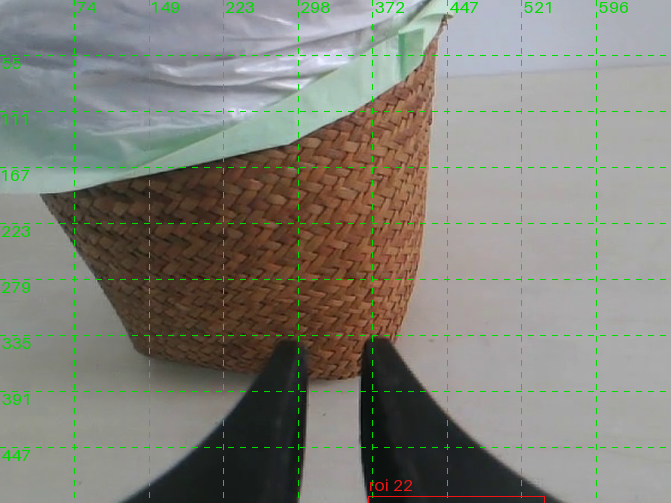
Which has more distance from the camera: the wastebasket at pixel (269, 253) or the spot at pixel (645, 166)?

The spot at pixel (645, 166).

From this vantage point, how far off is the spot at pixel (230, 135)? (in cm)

~19.5 cm.

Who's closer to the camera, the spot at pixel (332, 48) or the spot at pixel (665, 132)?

The spot at pixel (332, 48).

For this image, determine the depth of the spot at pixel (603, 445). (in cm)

~26.7 cm.

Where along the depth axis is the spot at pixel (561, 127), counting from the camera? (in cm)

~49.5 cm.

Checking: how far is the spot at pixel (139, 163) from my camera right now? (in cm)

~19.8 cm.

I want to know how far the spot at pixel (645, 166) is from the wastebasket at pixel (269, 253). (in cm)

~33.3 cm.

